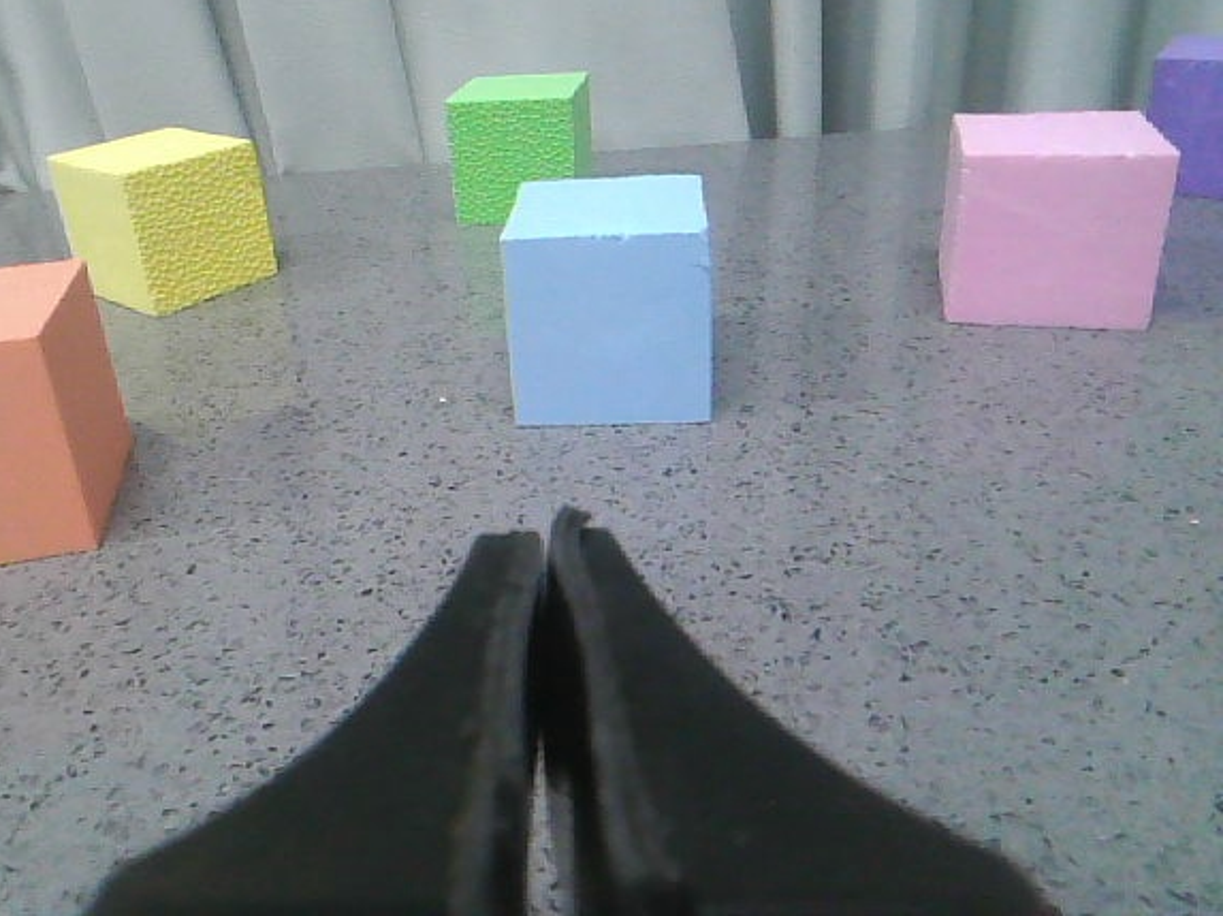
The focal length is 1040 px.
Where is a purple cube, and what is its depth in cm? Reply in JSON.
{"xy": [1187, 73], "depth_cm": 45.3}
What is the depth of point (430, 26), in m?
0.609
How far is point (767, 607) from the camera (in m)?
0.236
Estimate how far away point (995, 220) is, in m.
0.347
